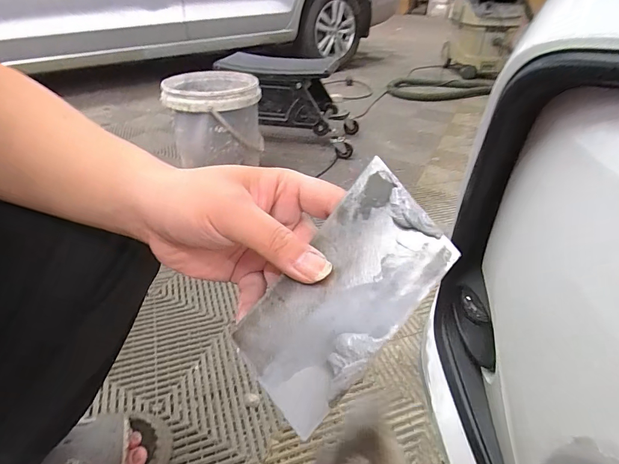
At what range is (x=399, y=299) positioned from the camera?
180 mm

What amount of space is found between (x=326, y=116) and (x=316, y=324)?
135.6 cm

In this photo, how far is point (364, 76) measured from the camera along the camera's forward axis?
2420 millimetres

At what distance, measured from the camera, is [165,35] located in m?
1.682

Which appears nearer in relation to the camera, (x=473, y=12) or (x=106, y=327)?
(x=106, y=327)

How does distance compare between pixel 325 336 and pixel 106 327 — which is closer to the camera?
pixel 325 336

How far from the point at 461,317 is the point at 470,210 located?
130 millimetres

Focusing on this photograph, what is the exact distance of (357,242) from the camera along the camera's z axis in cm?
20.7

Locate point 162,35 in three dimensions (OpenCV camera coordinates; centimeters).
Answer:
(-64.2, -85.9, 164.4)

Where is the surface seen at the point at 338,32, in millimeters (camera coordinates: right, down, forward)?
(162, -1114, 2106)

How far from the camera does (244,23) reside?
5.994 feet

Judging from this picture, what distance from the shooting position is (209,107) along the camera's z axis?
99.2 cm

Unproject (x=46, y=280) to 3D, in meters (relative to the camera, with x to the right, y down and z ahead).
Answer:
(-0.235, 0.044, 0.336)

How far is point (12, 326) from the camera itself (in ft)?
1.151

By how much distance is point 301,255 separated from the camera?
0.678 feet

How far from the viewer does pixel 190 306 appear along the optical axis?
0.816 m

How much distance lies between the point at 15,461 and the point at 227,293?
469 mm

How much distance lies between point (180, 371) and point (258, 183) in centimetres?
56.6

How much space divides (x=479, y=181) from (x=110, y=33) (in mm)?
1805

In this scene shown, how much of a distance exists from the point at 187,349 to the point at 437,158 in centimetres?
109.0

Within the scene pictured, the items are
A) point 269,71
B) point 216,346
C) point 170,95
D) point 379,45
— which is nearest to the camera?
point 216,346

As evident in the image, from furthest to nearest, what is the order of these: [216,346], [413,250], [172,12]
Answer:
[172,12]
[216,346]
[413,250]

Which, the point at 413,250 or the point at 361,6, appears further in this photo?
the point at 361,6
